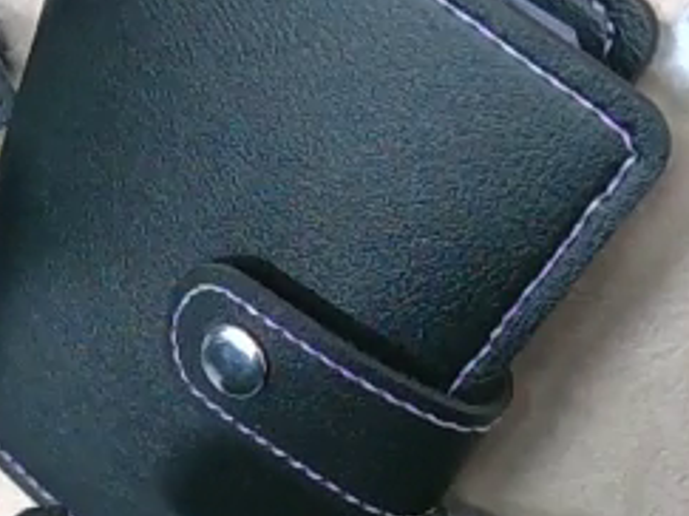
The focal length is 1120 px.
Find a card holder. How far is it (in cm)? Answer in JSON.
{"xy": [333, 129], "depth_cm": 12.2}
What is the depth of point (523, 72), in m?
0.109
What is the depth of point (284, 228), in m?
0.130
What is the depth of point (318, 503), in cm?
14.1
